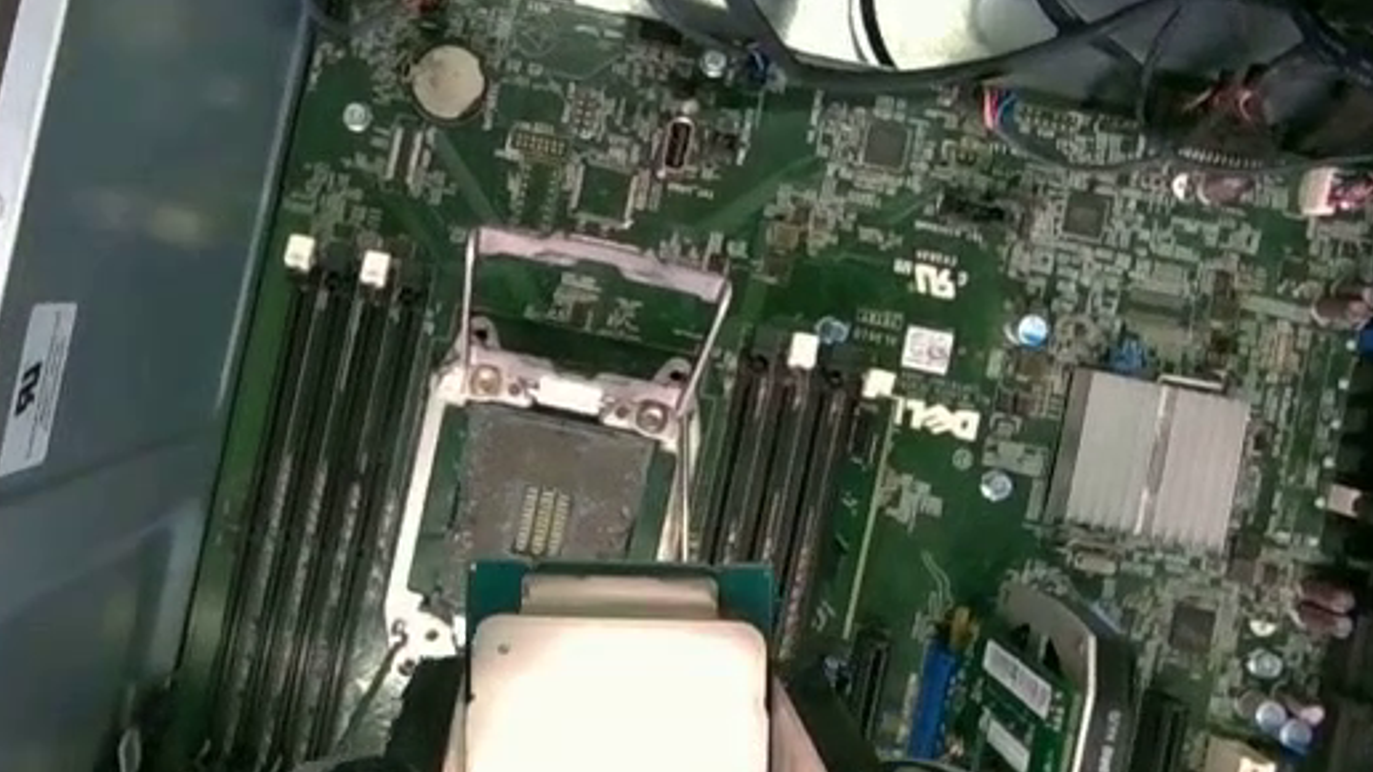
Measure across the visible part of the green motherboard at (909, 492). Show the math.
Real span ≈ 30.1 cm
Opposite edges: (246, 358), (1305, 572)
Apparent span = √((1305 − 246)² + (572 − 358)²) = 1080 px
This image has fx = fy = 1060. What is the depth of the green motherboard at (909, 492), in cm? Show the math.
Depth = focal length × real span ÷ apparent span = 1060 × 30.1 ÷ 1080 = 29.5 cm
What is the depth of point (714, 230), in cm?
29.6
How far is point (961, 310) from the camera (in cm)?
29.4
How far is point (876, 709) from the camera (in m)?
0.289
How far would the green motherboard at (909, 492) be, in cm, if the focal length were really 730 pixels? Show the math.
Depth = focal length × real span ÷ apparent span = 730 × 30.1 ÷ 1080 = 20.3 cm
